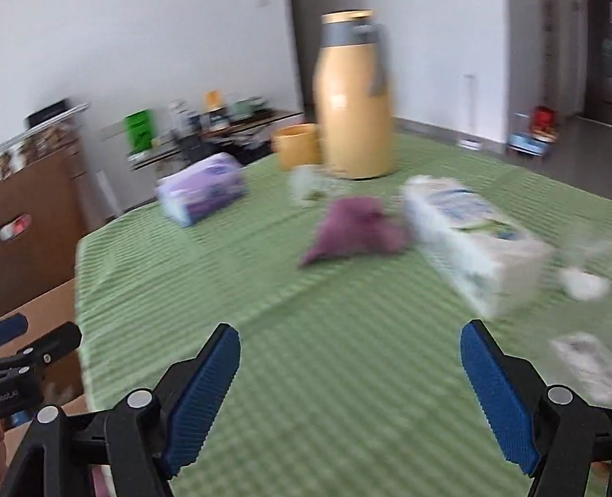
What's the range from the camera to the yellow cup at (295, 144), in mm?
705 mm.
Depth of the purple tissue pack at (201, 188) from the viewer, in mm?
589 mm.
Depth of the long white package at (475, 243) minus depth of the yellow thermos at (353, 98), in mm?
-246 mm.
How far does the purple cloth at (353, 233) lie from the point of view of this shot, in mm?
416 mm.
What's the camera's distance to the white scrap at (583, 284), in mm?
291 mm.
